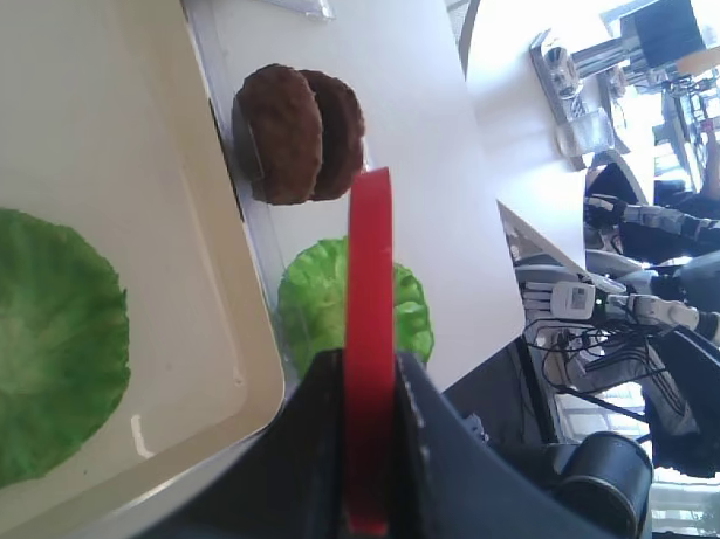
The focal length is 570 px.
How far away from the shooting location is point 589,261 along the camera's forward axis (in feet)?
5.654

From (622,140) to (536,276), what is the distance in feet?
2.292

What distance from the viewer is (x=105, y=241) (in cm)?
31.4

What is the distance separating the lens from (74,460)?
283mm

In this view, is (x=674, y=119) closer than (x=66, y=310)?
No

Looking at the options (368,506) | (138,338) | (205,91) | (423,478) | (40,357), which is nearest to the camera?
(423,478)

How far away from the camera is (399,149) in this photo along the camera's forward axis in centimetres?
58.2

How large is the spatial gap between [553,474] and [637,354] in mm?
2504

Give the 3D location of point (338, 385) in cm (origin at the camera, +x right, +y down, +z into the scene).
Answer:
(-0.4, 2.0, 10.1)

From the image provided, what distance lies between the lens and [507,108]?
1.044 meters

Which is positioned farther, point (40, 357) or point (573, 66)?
point (573, 66)

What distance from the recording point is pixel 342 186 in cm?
37.3

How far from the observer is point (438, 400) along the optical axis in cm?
9.5

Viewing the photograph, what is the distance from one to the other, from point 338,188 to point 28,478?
22.6 cm

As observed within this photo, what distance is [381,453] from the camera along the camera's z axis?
10.0cm

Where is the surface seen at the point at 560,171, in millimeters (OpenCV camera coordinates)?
(420, -207, 1198)

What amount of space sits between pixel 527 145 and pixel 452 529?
1095 mm
